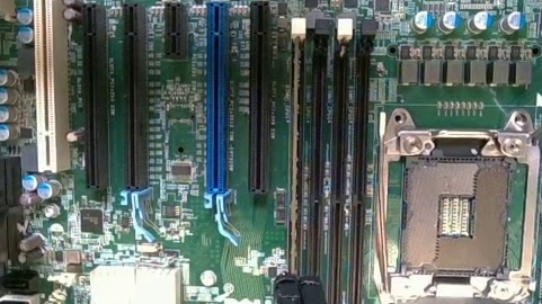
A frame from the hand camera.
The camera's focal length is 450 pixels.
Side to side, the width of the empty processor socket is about 48 millimeters.
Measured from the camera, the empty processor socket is 214 millimeters away.
